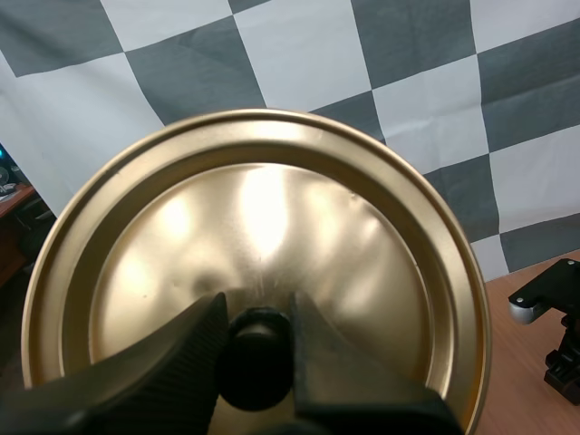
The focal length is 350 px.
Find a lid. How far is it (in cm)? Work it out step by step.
Position in the image: (256, 206)
Edge pixels: (48, 237), (481, 280)
Size in the image = √((481 − 48)² + (280 − 237)²) = 435 px
True size ≈ 17.4 cm
Depth = focal length × true size / size in the image = 350 × 17.4 / 435 = 14.0 cm
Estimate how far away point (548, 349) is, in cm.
50.6
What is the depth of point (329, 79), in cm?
51.2
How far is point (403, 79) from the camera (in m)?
0.515
